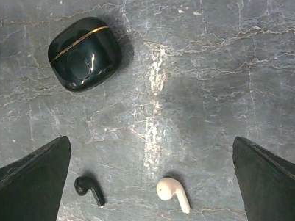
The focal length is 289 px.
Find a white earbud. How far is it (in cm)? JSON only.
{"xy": [167, 188], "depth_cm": 20.5}
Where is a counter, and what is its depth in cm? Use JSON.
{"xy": [273, 37], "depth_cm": 17.0}
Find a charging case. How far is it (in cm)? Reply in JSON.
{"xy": [84, 53], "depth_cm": 19.1}
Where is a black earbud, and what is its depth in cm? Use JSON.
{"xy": [81, 184], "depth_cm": 23.3}
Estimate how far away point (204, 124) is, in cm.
19.6
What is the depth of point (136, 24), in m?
0.199
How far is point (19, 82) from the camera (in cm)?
24.8
